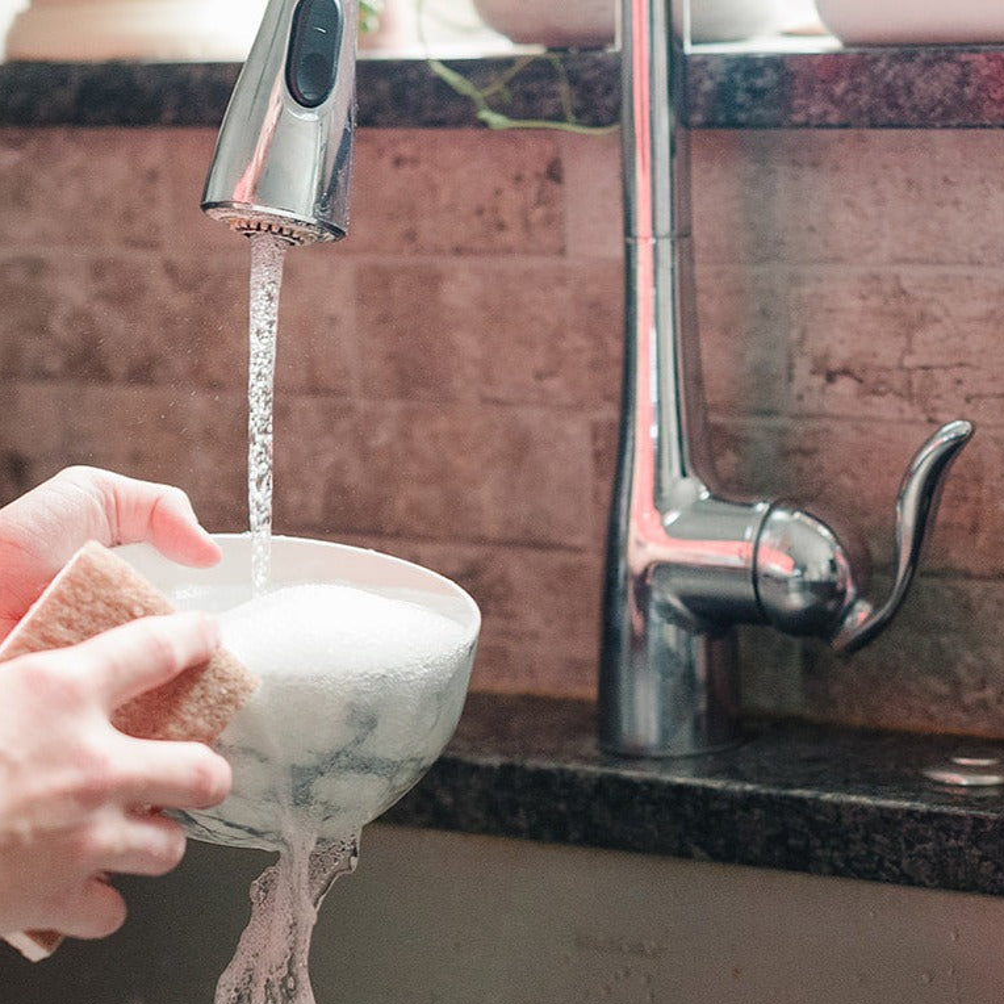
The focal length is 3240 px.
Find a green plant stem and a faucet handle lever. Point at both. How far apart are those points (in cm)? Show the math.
Green plant stem: at (505, 92), depth ≈ 115.9 cm
Faucet handle lever: at (906, 535), depth ≈ 107.8 cm
Gap in the image plane ≈ 21.3 cm
Depth gap = 115.9 − 107.8 = 8.1 cm
Total distance = √(gap in the image plane² + depth gap²) = √(21.3² + 8.1²) = 22.8 cm
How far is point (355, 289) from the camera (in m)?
1.222
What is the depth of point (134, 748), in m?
0.818
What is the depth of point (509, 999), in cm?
112.7
